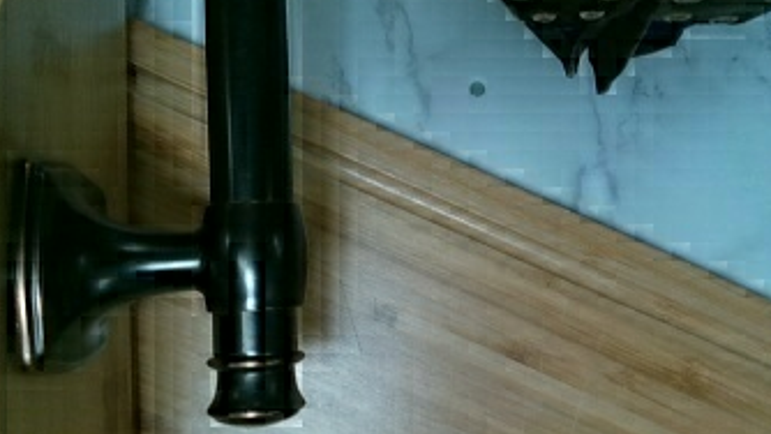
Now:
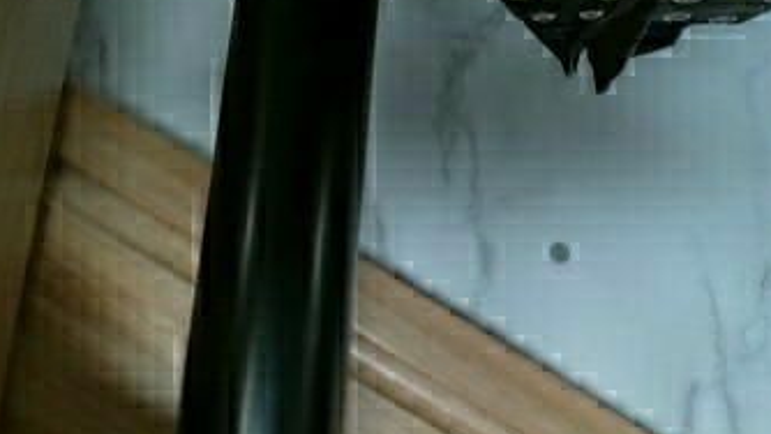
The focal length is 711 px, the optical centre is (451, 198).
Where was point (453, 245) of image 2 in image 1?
[399, 92]
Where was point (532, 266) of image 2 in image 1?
[455, 97]
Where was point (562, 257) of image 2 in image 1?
[478, 92]
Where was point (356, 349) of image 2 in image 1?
[337, 164]
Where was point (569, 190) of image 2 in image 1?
[480, 43]
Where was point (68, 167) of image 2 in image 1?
[139, 72]
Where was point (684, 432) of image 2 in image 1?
[576, 199]
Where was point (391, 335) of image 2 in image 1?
[357, 152]
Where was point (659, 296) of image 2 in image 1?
[553, 109]
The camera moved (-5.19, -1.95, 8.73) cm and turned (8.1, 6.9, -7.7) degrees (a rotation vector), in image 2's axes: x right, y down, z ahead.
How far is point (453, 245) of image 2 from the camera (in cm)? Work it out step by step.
Match in image 1: (399, 92)
Lens distortion: small
Corrected for the turn = (399, 92) rotated by (-8.1, -6.9, 7.7) degrees = (321, 180)
Shift in x = 321 - 453 = -132 px
Pixels from centre = 321 - 451 = -130 px
Depth = (focal length × move right - pixels from centre × move ahead) / shift = (711 × (-5.19) - (-130) × 8.73) / (-132) = (-3690.09 - (-1134.9)) / (-132) = -2555.19 / (-132) = 19.4 cm
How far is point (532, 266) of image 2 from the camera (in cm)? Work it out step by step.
Match in image 1: (455, 97)
Lens distortion: small
Corrected for the turn = (455, 97) rotated by (-8.1, -6.9, 7.7) degrees = (376, 193)
Shift in x = 376 - 532 = -156 px
Pixels from centre = 376 - 451 = -75 px
Depth = (focal length × move right - pixels from centre × move ahead) / shift = (711 × (-5.19) - (-75) × 8.73) / (-156) = (-3690.09 - (-654.75)) / (-156) = -3035.34 / (-156) = 19.5 cm
